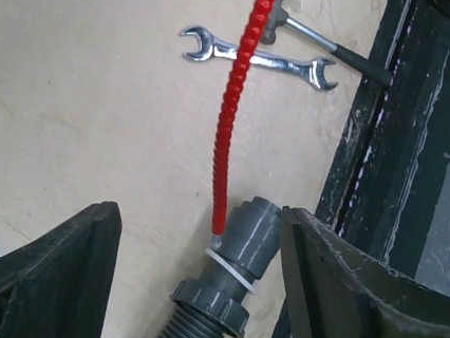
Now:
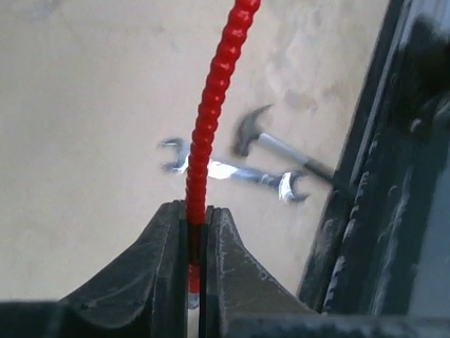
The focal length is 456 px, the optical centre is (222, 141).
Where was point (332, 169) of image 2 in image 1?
[363, 56]
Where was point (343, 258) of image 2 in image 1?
[372, 148]
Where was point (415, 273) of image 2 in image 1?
[447, 161]
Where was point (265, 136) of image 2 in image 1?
[291, 23]
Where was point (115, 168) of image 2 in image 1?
[135, 59]
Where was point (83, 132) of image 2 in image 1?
[100, 22]
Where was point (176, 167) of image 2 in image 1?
[199, 57]
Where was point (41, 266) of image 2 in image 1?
[69, 159]
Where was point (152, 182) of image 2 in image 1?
[175, 72]
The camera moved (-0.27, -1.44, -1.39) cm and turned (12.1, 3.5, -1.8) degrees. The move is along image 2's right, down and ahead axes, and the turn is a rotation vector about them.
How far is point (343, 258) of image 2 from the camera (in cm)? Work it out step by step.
In image 1: (372, 148)
Lens distortion: small
Without the rotation = (372, 148) rotated by (-12.1, -3.5, 1.8) degrees = (343, 249)
Parallax in y = 249 − 258 = -9 px, too small to triangulate
Depth ≈ 50.4 cm
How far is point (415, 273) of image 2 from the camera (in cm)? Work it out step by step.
In image 1: (447, 161)
Lens distortion: small
Without the rotation = (447, 161) rotated by (-12.1, -3.5, 1.8) degrees = (418, 265)
Parallax in y = 265 − 273 = -8 px, too small to triangulate
Depth ≈ 54.6 cm
